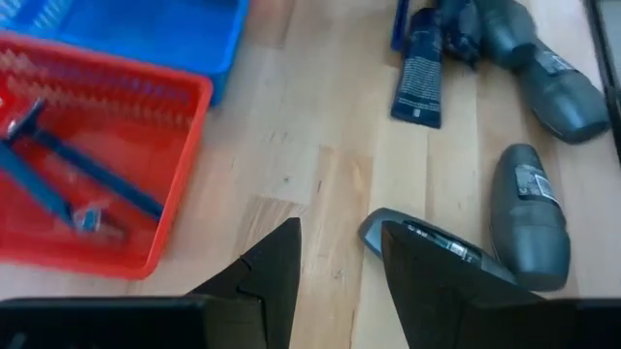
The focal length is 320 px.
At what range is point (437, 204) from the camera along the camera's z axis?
239 millimetres

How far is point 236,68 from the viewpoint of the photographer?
0.25 m

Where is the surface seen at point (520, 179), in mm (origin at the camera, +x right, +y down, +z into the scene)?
(151, 1, 227)

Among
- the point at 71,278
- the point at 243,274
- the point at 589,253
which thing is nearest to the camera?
the point at 243,274

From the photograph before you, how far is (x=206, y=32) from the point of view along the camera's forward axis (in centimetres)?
25.3

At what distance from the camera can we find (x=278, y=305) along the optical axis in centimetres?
7.0

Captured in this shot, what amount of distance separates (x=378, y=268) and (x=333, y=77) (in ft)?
0.52

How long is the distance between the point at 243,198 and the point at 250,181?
0.51 inches

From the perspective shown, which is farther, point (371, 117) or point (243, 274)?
point (371, 117)

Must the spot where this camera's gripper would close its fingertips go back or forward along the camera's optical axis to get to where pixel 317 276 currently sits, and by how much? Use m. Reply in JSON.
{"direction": "forward", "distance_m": 0.095}

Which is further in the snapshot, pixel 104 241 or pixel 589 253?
pixel 589 253

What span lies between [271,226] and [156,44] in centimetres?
16.8

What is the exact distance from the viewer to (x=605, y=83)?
1.046 ft

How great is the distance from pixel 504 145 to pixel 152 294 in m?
0.29

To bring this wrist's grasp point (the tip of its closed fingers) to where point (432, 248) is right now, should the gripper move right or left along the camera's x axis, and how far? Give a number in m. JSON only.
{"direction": "right", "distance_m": 0.021}

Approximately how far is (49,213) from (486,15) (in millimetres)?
369

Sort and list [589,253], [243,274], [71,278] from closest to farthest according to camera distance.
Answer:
[243,274] → [71,278] → [589,253]

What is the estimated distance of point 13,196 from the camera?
0.615ft

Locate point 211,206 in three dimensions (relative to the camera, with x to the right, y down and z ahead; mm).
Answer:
(-68, 19, 209)

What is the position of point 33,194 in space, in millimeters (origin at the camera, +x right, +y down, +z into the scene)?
(-158, 9, 175)

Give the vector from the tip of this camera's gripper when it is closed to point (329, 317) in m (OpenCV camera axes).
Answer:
(0.000, 0.069, 0.087)

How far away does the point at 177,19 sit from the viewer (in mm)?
253

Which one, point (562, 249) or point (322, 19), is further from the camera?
point (322, 19)

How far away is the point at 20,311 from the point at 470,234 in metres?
0.25

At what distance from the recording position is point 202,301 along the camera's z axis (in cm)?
3.5

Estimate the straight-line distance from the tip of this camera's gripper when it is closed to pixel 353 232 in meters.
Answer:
0.11

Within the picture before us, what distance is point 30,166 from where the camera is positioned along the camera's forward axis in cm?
19.4
